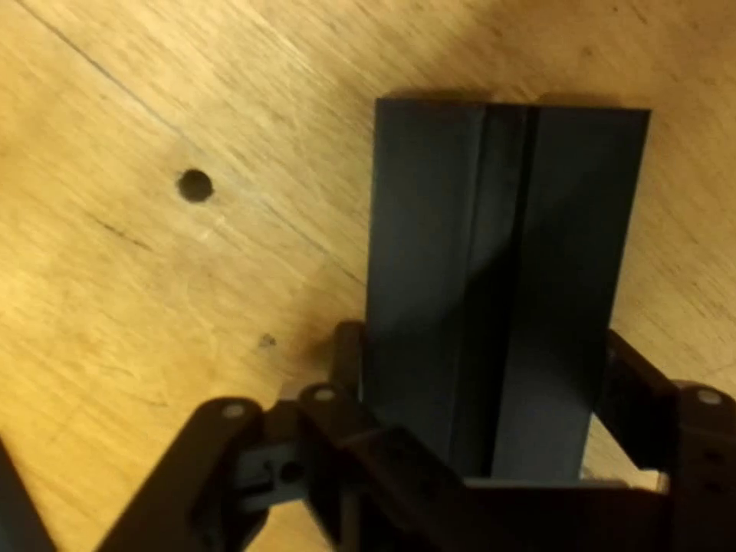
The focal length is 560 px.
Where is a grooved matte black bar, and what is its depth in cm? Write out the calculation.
Pixel: (502, 194)
Endpoints: (368, 284), (613, 296)
Size in pixels = √((613 - 368)² + (296 - 284)²) = 245 px
Actual size ≈ 6.1 cm
Distance from the camera = focal length × actual size / size in pixels = 560 × 6.1 / 245 = 13.9 cm
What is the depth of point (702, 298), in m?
0.157
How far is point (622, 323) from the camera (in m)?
0.161
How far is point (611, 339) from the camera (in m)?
0.151
